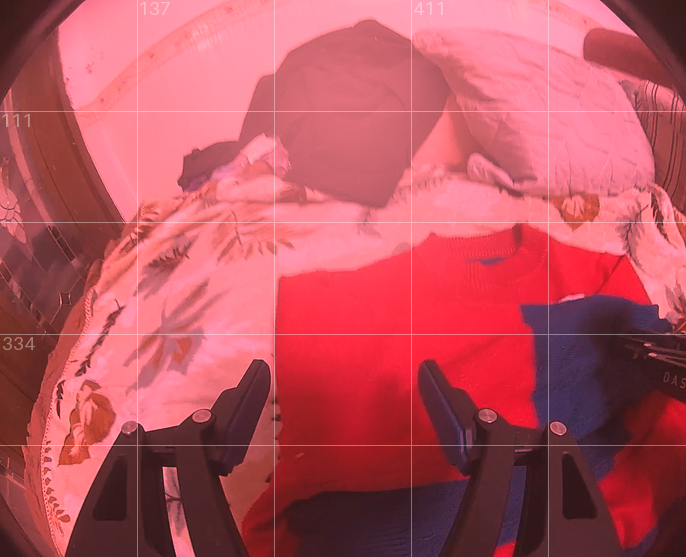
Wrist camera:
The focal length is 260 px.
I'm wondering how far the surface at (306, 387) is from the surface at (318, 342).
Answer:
Roughly 3.6 cm
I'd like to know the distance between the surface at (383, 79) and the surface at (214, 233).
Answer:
Roughly 39.2 cm
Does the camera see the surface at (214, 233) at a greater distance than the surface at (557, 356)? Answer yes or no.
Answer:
Yes
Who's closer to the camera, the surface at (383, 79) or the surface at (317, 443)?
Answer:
The surface at (317, 443)
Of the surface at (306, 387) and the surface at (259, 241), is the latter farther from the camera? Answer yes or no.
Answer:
Yes
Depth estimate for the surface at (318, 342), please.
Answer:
Roughly 18.7 cm
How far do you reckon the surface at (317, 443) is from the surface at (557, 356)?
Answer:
Roughly 15.7 cm
